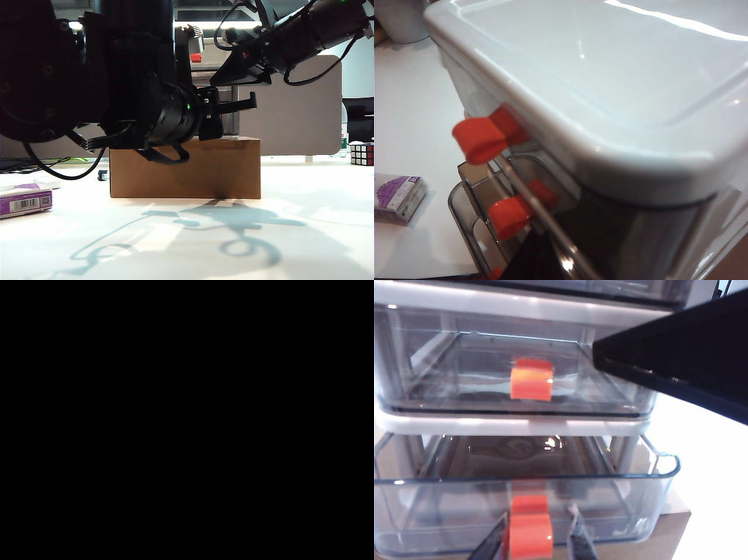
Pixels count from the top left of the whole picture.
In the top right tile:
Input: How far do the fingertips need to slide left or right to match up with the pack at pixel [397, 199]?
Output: left: 189 millimeters
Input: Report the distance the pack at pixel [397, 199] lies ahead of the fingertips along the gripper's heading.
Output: 162 millimeters
